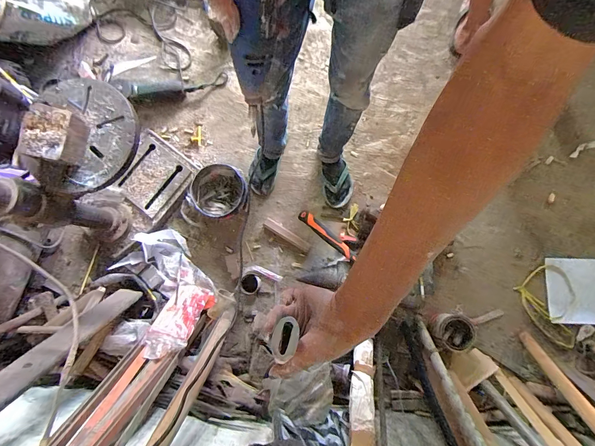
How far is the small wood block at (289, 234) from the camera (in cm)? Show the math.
Endpoints: (265, 221), (308, 250)
Actual span: about 18.8 cm
Span in pixels = sqrt((308 - 265)^2 + (250 - 221)^2) = 52 px
Focal length: about 320 px
Distance from the camera = focal length * actual span / span in pixels = 320 * 18.8 / 52 = 115.7 cm
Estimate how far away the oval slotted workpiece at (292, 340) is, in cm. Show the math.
Endpoints: (290, 316), (279, 363)
Actual span: about 4.8 cm
Span in pixels = sqrt((290 - 279)^2 + (363 - 316)^2) = 48 px
Distance from the camera = focal length * actual span / span in pixels = 320 * 4.8 / 48 = 32.0 cm
